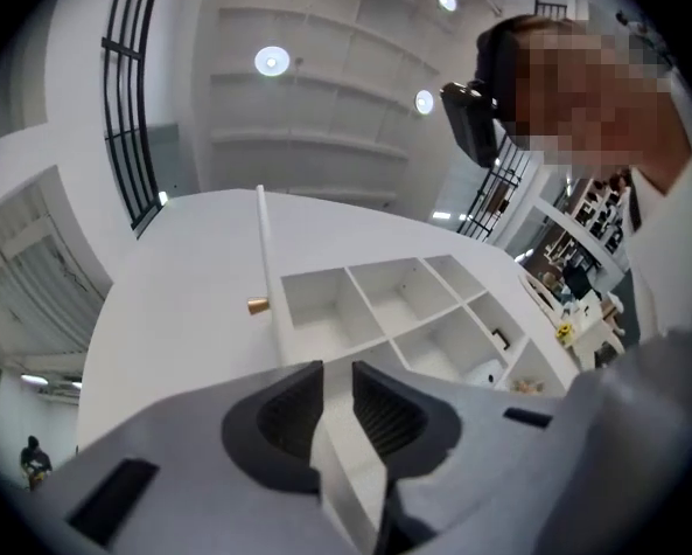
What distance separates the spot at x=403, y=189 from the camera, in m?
Estimated at 5.339 m.
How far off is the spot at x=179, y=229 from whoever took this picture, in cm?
I'd estimate 98.3 cm.
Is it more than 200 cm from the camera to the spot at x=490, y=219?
Yes.
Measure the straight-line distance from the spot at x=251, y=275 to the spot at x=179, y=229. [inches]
Approximately 33.4 in.
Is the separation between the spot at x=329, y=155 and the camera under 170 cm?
No.
